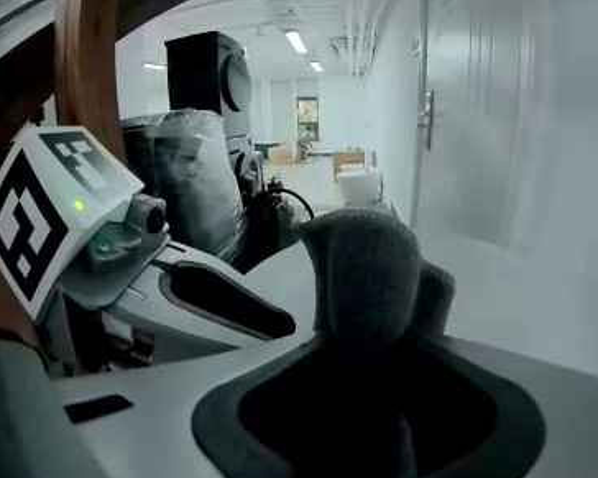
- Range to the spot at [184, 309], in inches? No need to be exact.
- 5 in.
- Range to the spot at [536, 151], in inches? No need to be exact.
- 15 in.
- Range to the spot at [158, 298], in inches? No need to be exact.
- 5 in.
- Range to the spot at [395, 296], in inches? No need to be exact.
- 4 in.
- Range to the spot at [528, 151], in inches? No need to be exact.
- 16 in.
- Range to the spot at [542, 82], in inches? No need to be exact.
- 12 in.
